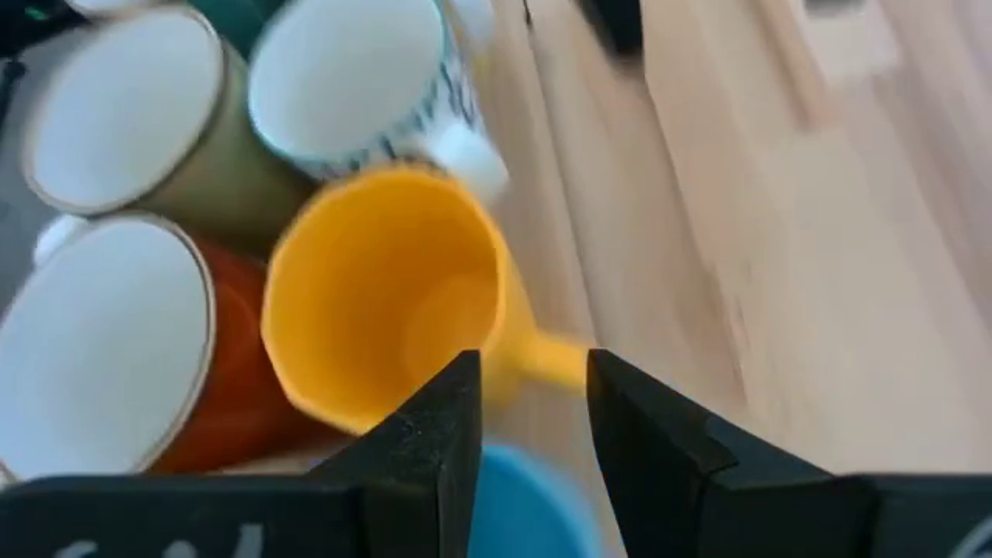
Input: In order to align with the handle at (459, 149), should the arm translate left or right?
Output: left
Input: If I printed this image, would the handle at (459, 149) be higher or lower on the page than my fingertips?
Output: higher
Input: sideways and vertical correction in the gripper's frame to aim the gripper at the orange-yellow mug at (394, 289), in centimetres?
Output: left 5.3 and down 2.2
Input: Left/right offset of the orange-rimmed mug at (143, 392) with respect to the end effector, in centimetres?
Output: left 11.3
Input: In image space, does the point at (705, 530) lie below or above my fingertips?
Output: below
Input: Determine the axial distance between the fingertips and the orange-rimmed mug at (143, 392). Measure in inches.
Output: 1.2
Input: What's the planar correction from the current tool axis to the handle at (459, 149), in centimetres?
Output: left 2.2 and up 3.8
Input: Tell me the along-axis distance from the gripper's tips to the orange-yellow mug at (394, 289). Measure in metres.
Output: 0.105
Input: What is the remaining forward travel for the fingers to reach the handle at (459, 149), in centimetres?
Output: 8.0
